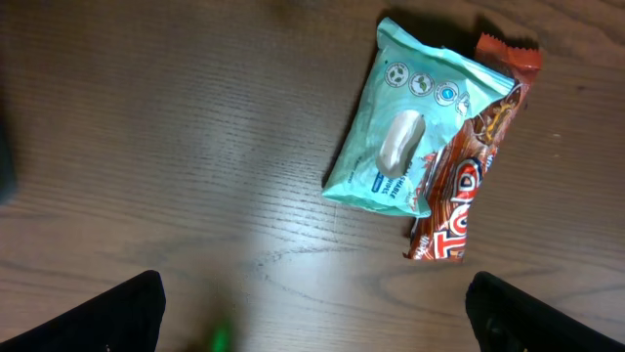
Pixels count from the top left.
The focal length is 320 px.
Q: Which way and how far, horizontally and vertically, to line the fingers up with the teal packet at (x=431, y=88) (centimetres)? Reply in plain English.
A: Shift 6.6 cm to the right and 3.8 cm up.
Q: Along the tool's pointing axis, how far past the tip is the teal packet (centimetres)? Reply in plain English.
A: Approximately 11.2 cm.
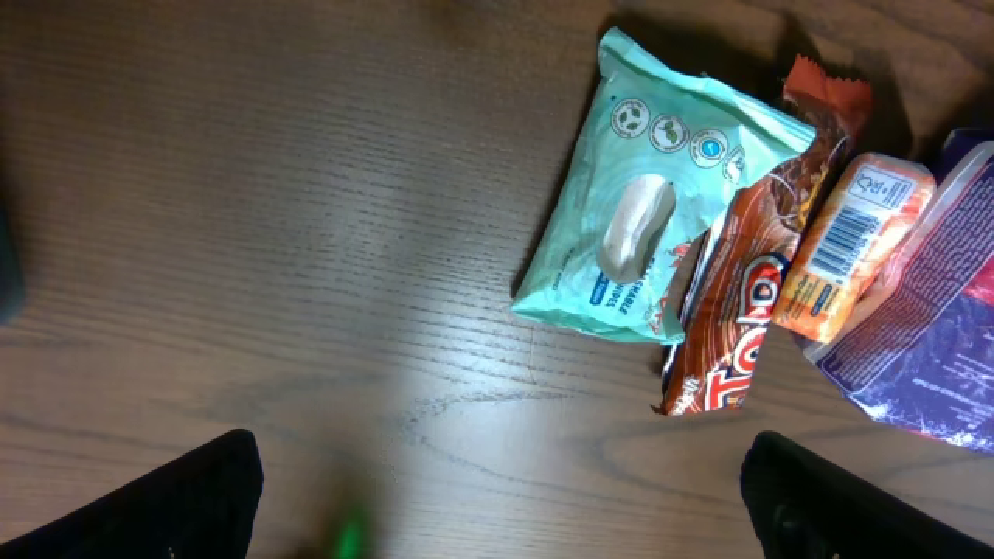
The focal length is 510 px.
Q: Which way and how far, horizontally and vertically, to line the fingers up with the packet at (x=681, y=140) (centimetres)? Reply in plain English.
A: Shift 6.5 cm to the right and 3.8 cm up.
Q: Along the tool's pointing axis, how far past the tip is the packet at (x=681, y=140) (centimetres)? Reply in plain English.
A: Approximately 11.1 cm.
